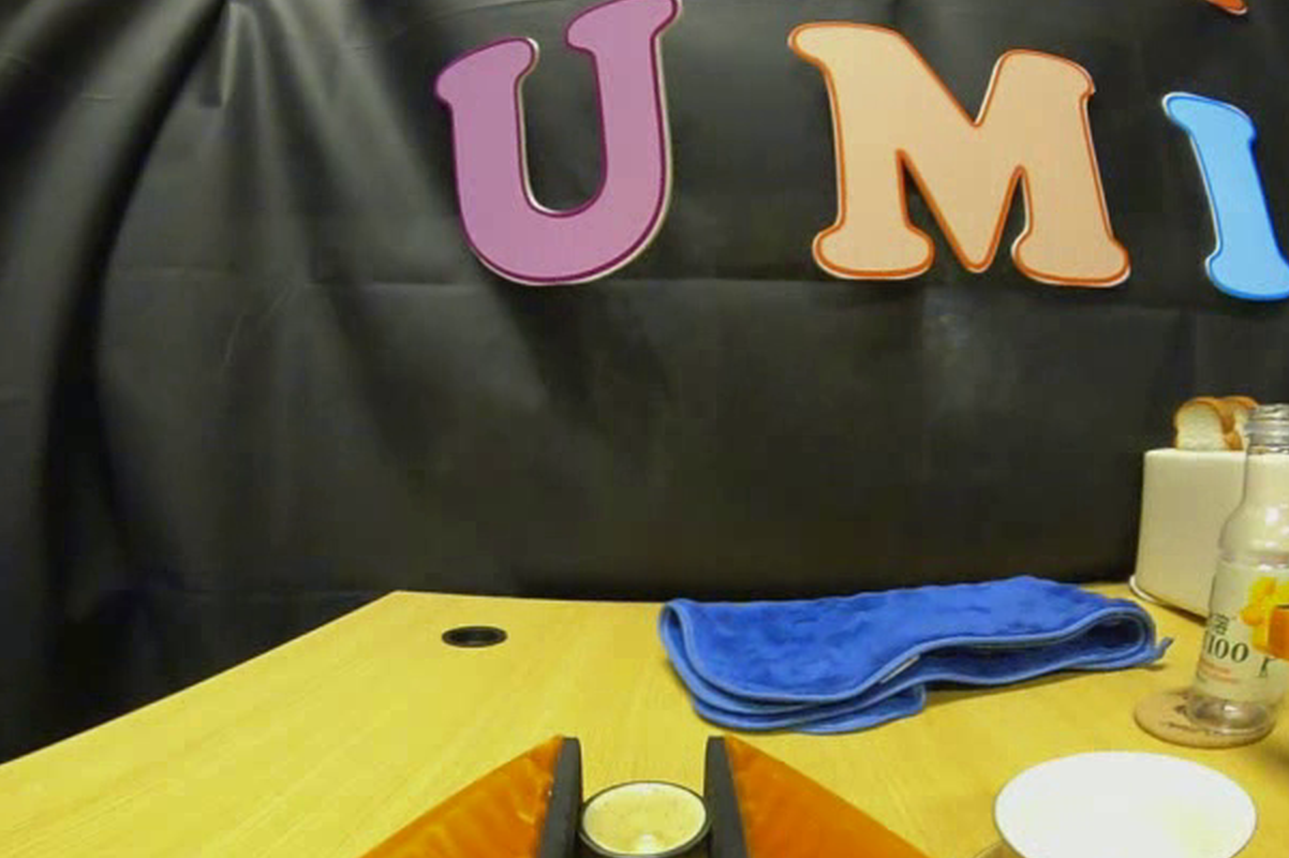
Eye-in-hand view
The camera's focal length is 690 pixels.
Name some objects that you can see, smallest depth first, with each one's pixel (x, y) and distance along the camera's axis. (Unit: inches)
blue towel: [863, 661], 15.5 in
bread slice: [1204, 423], 17.7 in
orange letter M: [893, 121], 21.7 in

